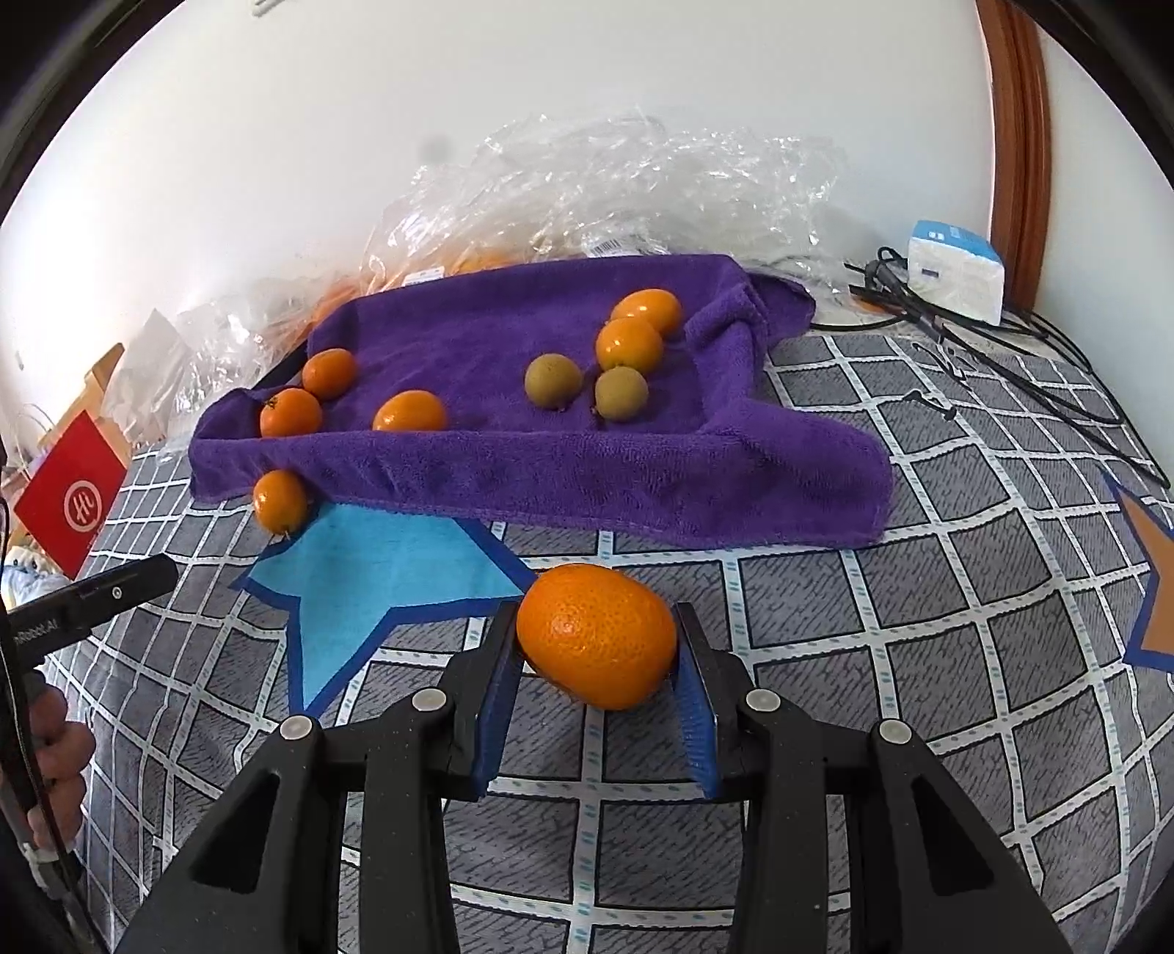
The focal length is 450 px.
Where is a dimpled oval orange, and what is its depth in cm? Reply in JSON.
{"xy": [596, 635], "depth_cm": 9.4}
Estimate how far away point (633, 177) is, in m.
0.315
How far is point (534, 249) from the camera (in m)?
0.346
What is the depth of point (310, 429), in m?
0.226
